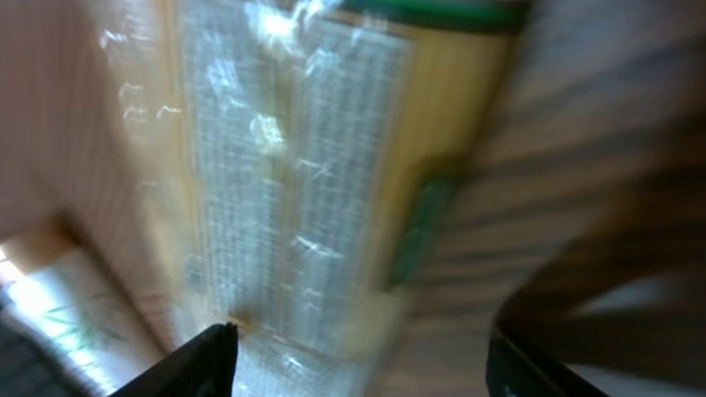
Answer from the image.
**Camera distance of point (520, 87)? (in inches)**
Close to 2.6 in.

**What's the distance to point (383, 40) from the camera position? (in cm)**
Approximately 7.7 cm.

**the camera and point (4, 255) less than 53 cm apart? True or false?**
true

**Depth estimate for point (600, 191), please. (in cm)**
Around 6.7 cm.

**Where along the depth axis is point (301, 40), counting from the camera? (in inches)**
Close to 3.4 in.

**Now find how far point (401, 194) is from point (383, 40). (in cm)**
Best guess: 3.4 cm.

